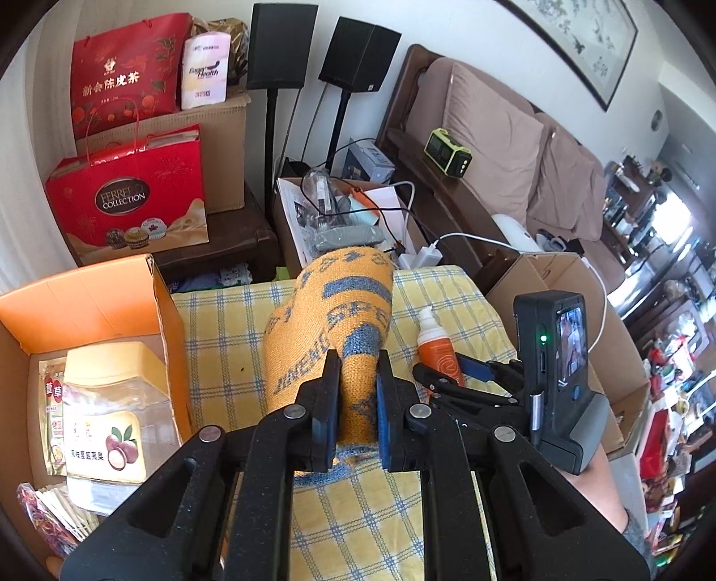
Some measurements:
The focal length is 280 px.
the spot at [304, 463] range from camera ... 63 mm
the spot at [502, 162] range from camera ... 803 mm
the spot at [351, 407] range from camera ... 91 mm
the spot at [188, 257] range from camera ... 497 mm
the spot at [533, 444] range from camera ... 121 mm
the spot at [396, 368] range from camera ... 263 mm
